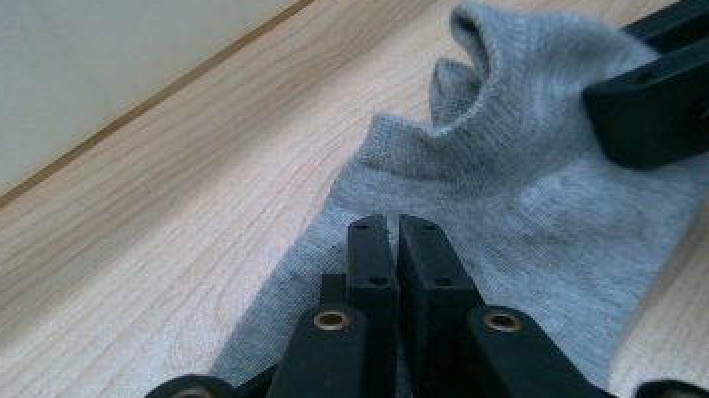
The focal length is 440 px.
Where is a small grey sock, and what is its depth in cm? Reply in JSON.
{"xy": [565, 223], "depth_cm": 10.0}
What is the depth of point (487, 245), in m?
0.103
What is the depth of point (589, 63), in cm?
10.3
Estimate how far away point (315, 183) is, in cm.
13.3
